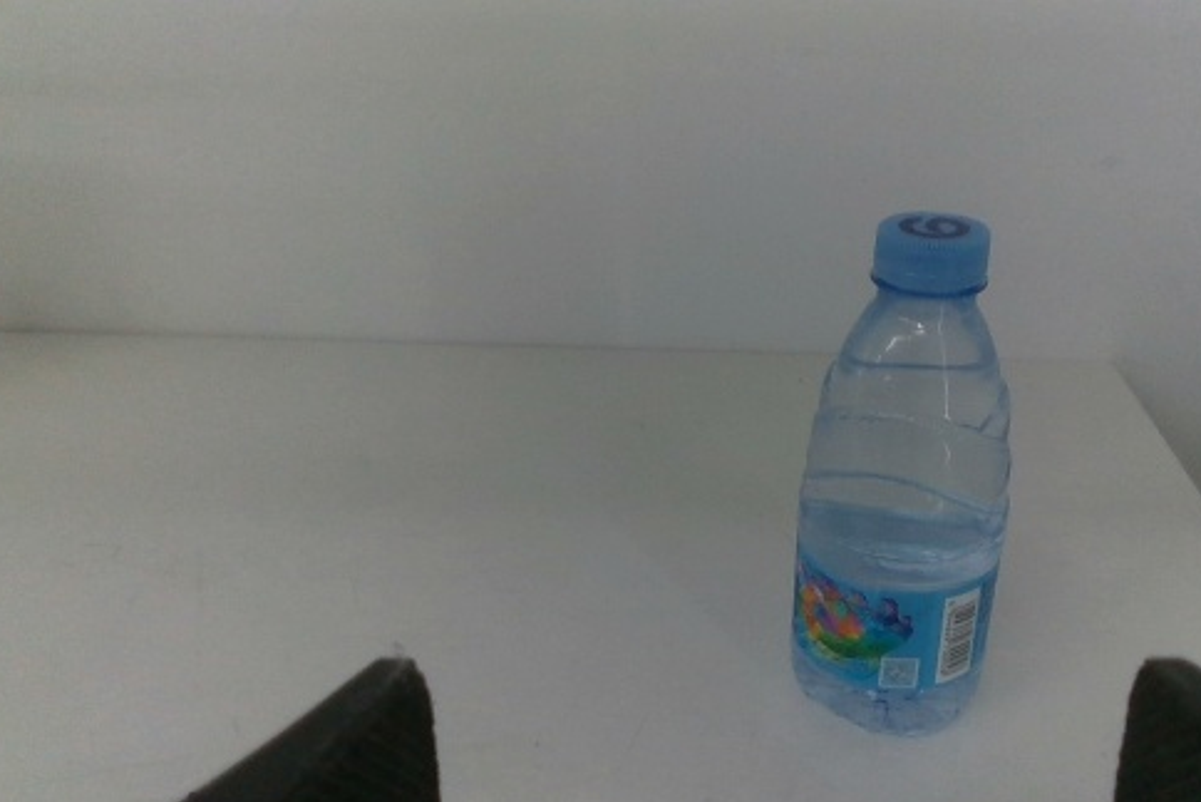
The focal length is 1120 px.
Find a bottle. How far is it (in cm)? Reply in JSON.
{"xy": [909, 458], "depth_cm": 32.6}
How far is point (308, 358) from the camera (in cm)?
62.0
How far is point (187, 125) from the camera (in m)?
0.593
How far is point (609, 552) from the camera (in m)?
0.470
